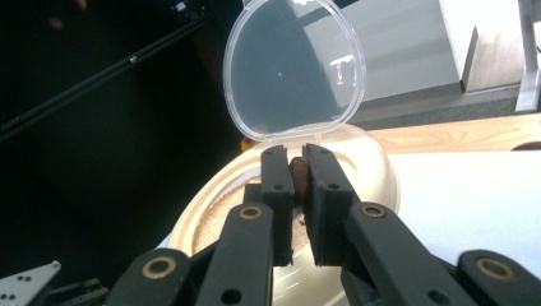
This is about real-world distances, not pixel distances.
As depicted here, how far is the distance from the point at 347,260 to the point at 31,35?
4.387 ft

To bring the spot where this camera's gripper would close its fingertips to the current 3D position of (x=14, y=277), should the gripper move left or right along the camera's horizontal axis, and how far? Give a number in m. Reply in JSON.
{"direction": "left", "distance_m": 0.271}

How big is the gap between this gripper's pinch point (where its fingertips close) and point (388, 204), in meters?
0.088

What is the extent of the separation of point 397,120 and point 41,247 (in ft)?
6.196

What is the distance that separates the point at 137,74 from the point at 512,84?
191.2cm

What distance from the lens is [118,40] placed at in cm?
117.3

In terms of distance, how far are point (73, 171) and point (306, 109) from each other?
1.161 m

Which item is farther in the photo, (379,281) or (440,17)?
(440,17)

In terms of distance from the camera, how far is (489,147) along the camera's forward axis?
0.366 metres

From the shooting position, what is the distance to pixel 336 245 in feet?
0.265

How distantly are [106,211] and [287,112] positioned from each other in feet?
3.870

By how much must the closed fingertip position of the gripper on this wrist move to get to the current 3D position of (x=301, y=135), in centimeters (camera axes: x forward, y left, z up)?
(14.4, -2.0, 2.2)

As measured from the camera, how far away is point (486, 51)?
1.851m

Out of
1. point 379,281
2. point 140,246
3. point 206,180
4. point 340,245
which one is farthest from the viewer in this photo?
point 206,180

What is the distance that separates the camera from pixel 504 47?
70.17 inches

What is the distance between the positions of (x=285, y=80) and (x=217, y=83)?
1.338 metres

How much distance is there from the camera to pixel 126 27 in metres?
1.197

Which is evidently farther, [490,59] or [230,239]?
[490,59]

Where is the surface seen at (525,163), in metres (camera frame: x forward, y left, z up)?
(0.304, -0.281, -0.012)

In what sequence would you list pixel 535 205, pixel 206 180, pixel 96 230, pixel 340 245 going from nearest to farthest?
pixel 340 245, pixel 535 205, pixel 96 230, pixel 206 180

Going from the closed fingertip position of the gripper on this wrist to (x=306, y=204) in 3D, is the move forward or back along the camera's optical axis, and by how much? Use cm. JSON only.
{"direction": "back", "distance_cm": 1.9}

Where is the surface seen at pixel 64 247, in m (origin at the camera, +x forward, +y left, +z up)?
(1.073, 0.801, -0.373)

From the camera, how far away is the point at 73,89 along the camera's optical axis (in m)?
1.044

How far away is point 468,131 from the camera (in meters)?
0.409

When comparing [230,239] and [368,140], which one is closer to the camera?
[230,239]

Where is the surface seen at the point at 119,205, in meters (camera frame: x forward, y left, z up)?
(1.197, 0.653, -0.232)

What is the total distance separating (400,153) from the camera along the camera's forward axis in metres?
0.420
